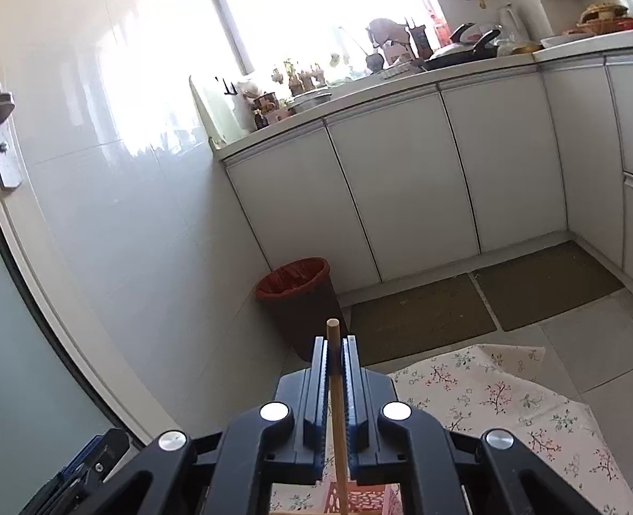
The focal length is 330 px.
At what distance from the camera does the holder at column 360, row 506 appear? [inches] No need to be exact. 12 inches
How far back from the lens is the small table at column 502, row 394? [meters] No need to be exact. 0.42 meters
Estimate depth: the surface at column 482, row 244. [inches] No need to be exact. 44 inches
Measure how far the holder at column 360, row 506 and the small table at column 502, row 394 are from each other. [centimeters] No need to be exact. 27 centimeters
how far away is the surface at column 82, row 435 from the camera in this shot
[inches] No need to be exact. 12 inches
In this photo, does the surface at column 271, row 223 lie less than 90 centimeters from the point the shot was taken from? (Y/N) N
